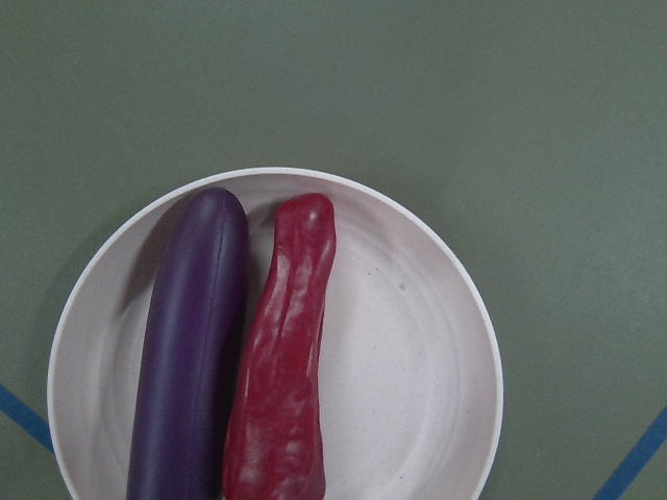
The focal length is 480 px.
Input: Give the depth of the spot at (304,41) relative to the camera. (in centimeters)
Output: about 24.4 cm
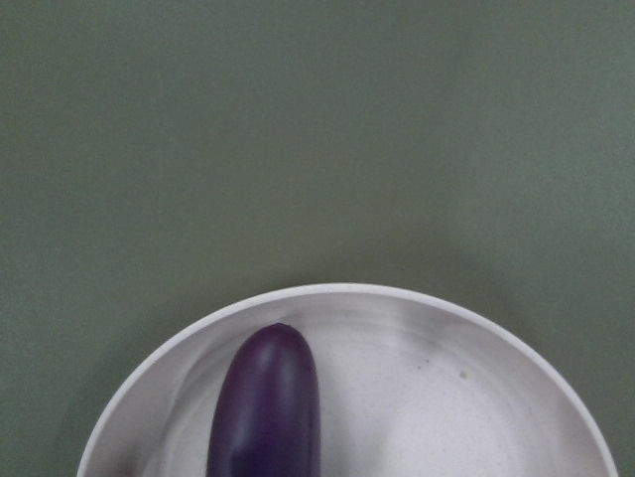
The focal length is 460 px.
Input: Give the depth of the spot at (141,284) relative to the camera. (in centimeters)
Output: about 18.7 cm
